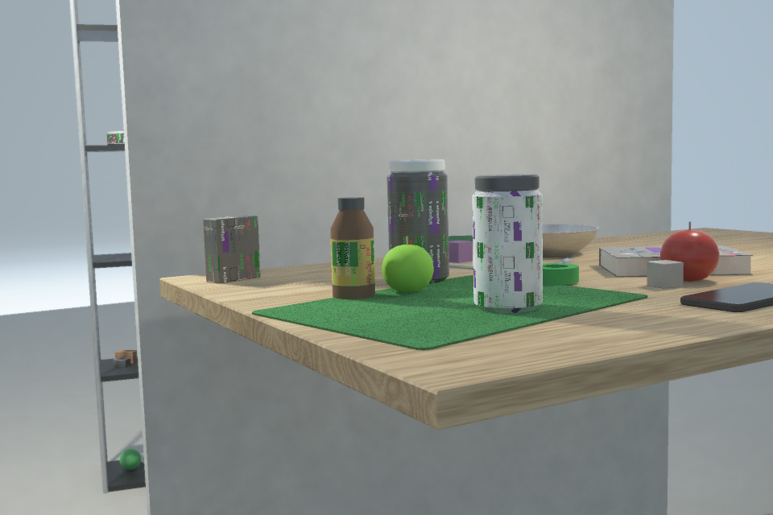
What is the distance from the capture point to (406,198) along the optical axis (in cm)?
105.2

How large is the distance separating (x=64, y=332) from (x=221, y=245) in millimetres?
3512

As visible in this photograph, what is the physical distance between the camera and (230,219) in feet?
3.73

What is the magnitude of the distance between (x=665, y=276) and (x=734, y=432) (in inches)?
70.01

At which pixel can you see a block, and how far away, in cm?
(460, 251), 128.0 cm

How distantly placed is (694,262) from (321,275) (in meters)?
0.48

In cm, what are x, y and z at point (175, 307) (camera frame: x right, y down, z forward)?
(-32.3, 7.7, 131.6)

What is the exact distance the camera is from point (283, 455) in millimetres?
1428

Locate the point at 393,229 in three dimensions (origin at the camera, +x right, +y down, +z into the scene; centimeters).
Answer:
(0.9, -3.5, 107.0)

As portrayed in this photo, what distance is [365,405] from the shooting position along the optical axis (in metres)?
1.50

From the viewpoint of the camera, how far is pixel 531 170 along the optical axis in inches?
64.29

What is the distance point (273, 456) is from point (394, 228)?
54.5 cm

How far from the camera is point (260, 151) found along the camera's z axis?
4.466 feet

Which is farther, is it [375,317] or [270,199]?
[270,199]

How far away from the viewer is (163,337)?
4.301ft

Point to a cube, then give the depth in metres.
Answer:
(665,273), 0.994 metres

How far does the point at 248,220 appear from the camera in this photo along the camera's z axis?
1.16 m

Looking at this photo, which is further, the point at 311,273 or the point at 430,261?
the point at 311,273

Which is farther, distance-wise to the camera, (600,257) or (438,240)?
(600,257)
